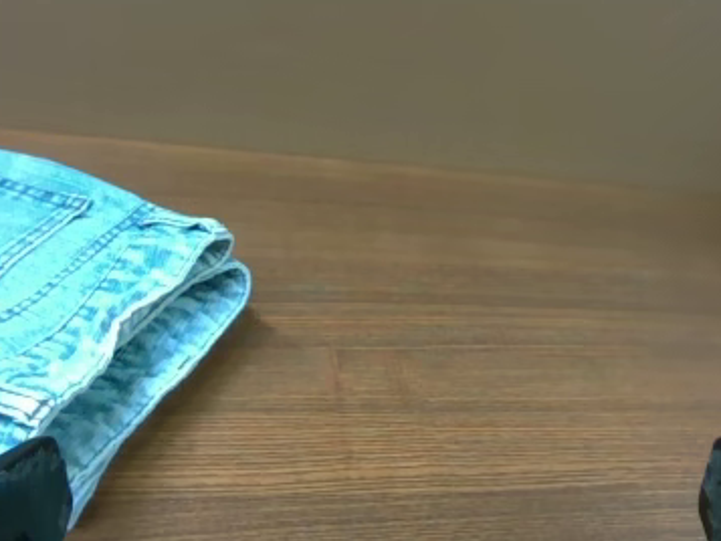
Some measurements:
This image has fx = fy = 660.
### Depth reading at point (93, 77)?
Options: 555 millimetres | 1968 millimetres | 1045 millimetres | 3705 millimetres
555 millimetres

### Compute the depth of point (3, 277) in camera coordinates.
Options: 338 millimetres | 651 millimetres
338 millimetres

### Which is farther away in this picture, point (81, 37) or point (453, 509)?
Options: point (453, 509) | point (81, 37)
point (81, 37)

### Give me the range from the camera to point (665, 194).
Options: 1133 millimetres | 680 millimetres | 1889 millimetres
680 millimetres

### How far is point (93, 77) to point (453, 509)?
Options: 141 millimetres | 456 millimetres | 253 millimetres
456 millimetres

